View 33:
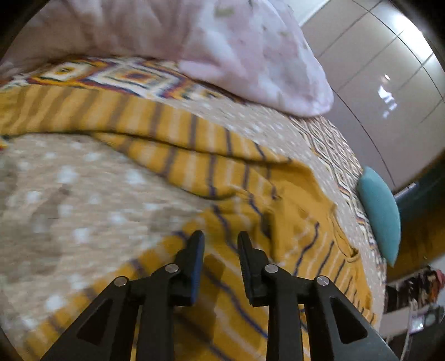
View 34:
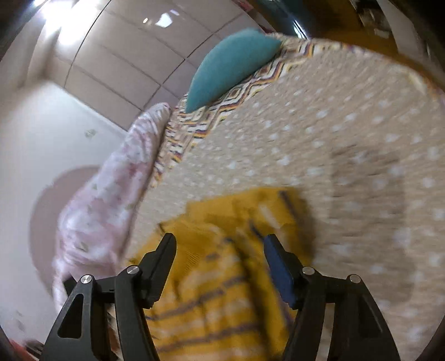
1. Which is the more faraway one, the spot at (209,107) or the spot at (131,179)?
the spot at (131,179)
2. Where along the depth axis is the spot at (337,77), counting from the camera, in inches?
7.2in
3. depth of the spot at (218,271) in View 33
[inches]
4.9in
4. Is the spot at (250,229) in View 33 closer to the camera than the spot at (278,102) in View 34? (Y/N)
Y
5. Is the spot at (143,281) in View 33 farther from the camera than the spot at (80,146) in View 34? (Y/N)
N
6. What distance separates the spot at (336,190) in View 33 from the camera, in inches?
14.4in
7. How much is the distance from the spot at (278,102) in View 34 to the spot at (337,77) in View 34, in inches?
4.9in
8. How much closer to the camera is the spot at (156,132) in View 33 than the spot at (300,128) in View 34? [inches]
2.3in
